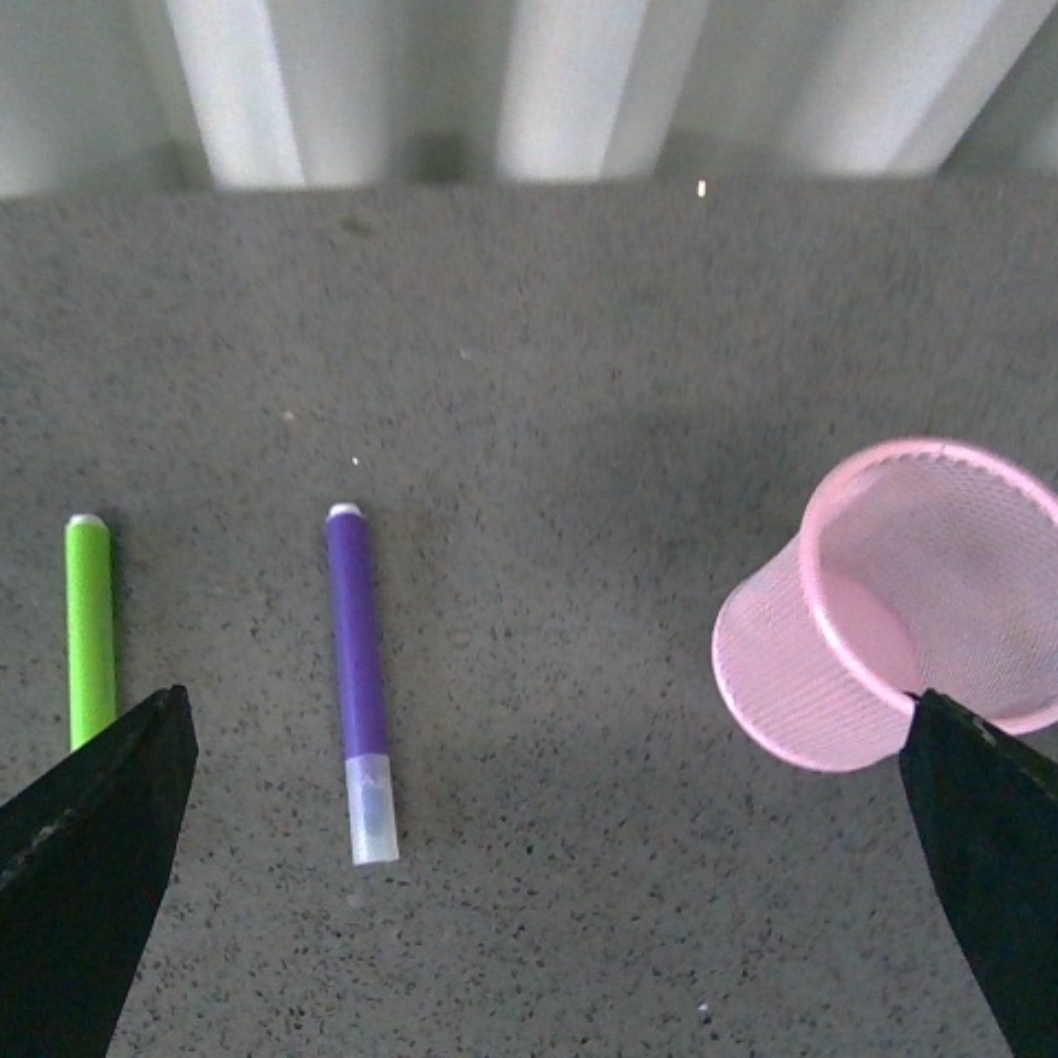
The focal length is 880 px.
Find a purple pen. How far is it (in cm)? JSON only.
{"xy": [351, 563], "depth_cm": 33.4}
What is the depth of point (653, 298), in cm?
40.9
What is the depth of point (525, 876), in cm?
29.9
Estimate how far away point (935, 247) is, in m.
0.432
